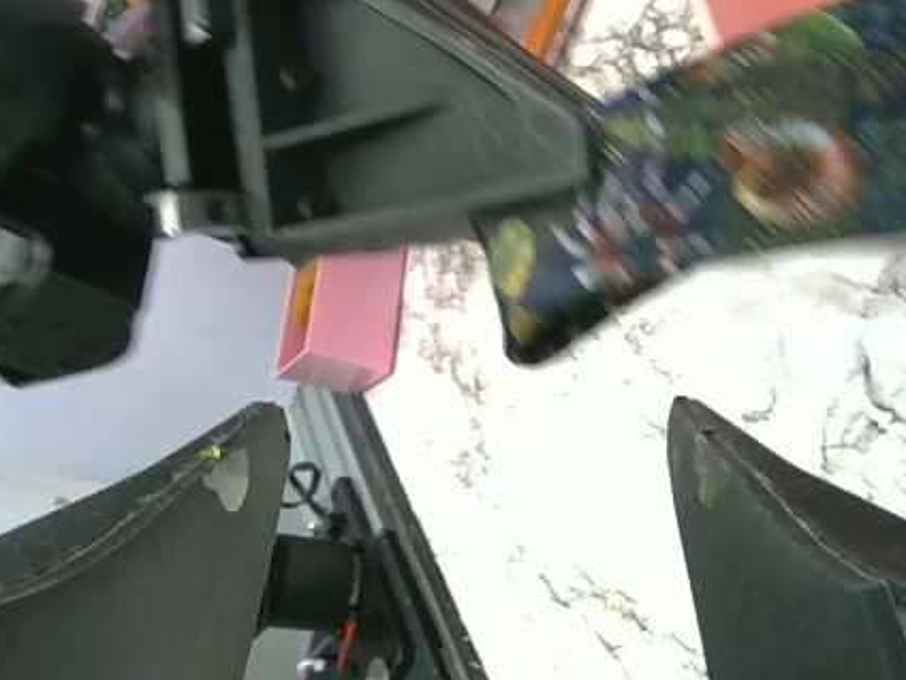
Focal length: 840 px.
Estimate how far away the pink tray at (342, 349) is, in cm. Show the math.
True size ~ 9.5 cm
Edge pixels: (284, 311), (398, 324)
Apparent size = sqrt((398 - 284)**2 + (324 - 311)**2) = 115 px
Depth = focal length * true size / apparent size = 840 * 9.5 / 115 = 69.4 cm
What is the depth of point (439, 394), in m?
0.579
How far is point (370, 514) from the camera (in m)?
0.618
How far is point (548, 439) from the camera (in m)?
0.451
